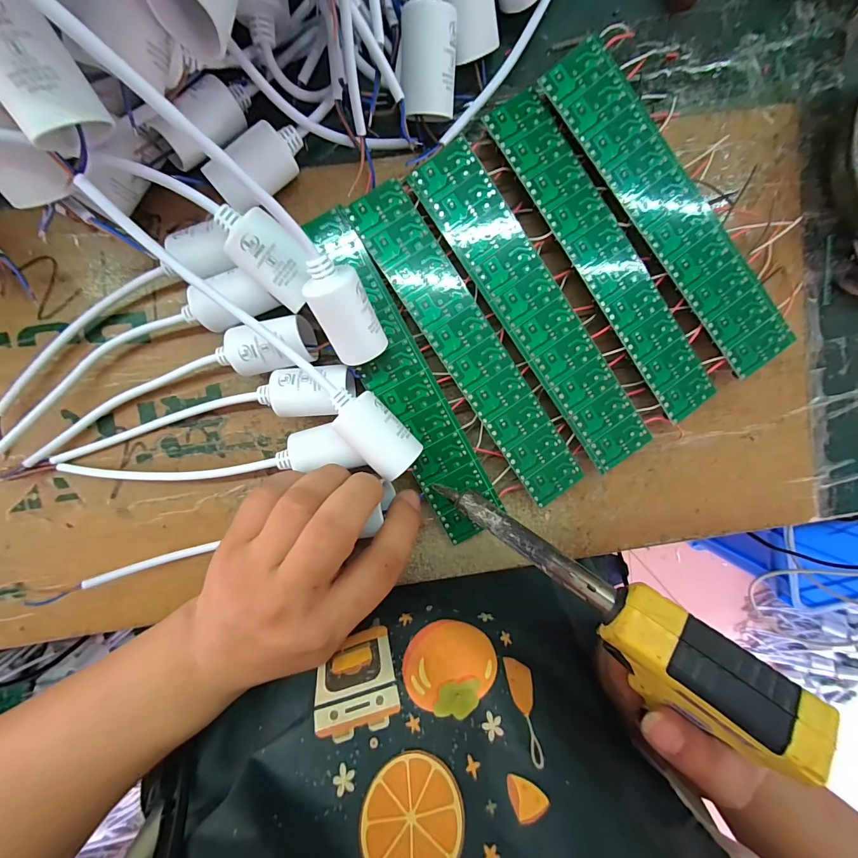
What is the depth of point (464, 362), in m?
0.221
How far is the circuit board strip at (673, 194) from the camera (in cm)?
22.7
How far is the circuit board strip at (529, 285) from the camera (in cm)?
22.3
